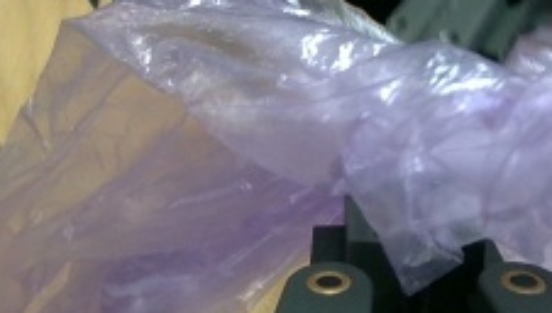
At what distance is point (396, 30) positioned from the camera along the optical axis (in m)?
0.12

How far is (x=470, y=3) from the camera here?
122 mm

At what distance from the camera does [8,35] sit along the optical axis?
0.689 feet

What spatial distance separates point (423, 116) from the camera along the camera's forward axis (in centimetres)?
9.2

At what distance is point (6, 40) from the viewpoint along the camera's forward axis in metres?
0.21

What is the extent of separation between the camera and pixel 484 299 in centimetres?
6.5

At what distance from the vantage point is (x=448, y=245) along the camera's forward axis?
0.251 feet

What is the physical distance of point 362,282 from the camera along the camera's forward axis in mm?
70

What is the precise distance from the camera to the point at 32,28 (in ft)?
0.70
